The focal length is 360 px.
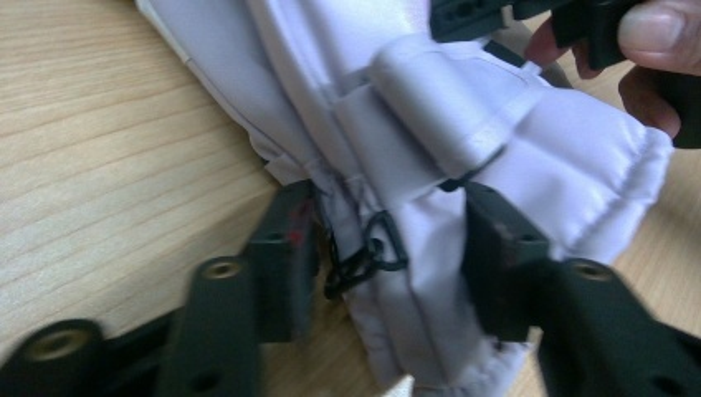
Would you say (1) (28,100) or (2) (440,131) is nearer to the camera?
(2) (440,131)

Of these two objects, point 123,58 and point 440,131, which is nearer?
point 440,131

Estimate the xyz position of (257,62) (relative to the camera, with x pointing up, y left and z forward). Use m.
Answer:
(0.037, 0.025, 0.097)

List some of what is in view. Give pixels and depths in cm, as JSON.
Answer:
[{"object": "small black clip", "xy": [364, 255], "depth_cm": 8.7}]

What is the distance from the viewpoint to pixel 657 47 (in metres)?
0.114

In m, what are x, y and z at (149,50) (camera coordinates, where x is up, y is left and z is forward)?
(0.050, 0.068, 0.121)

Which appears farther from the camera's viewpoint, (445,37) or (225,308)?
(445,37)

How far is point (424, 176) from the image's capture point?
0.084 meters

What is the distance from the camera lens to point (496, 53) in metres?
0.111

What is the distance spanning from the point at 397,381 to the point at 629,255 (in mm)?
150

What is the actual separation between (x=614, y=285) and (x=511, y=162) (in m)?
0.044

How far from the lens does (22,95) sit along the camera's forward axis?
3.94 inches

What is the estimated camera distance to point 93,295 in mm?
87

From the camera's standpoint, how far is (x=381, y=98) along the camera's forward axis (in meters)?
0.083

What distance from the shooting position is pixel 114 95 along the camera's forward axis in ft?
0.361

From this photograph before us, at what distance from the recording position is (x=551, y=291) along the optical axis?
67mm

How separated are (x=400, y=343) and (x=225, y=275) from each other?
0.150 feet

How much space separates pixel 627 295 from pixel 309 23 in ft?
0.285
